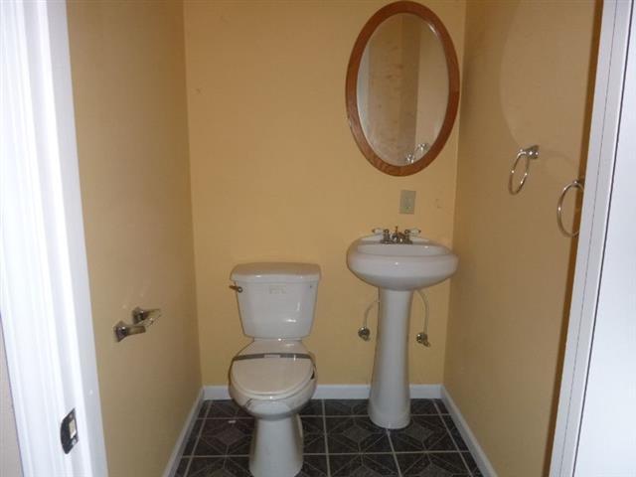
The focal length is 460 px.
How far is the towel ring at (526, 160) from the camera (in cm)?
151.5
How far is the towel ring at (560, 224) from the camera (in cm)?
124.3
